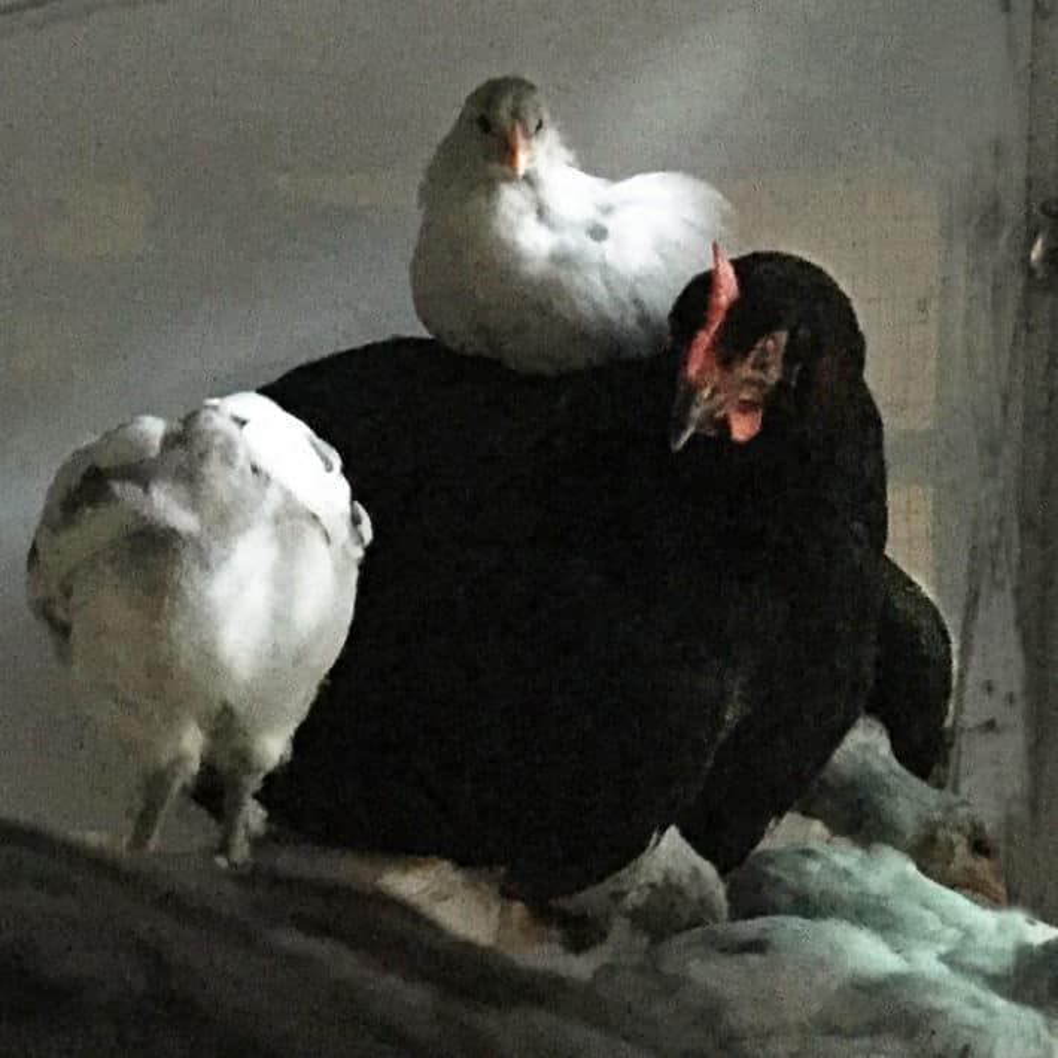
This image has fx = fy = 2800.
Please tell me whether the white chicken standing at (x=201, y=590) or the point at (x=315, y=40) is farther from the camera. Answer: point at (x=315, y=40)
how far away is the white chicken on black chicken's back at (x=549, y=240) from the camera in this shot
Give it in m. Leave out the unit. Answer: 1.34
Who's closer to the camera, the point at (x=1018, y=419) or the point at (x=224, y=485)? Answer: point at (x=224, y=485)
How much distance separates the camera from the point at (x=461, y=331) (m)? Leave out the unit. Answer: 1.35
